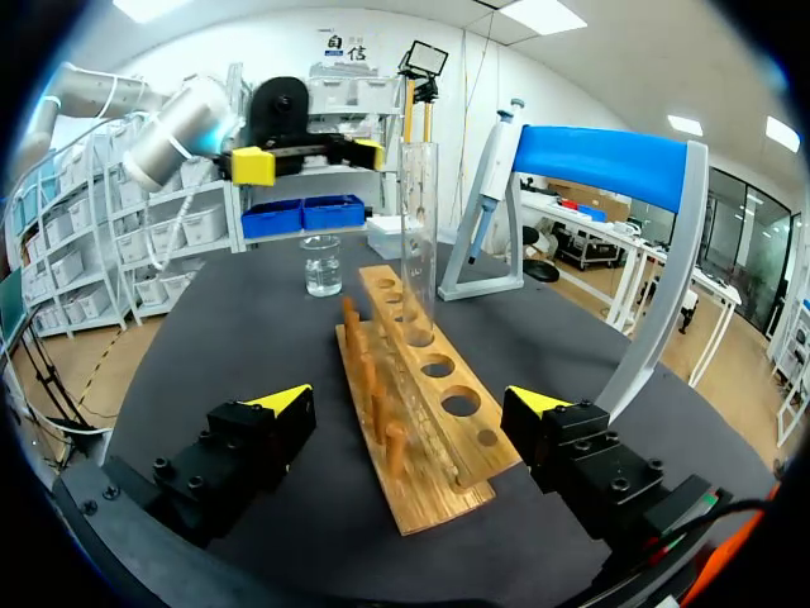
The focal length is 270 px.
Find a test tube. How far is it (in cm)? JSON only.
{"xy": [420, 157], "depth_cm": 11.9}
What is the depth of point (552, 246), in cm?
272.4
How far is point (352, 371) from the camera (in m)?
0.247
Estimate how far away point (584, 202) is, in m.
2.489
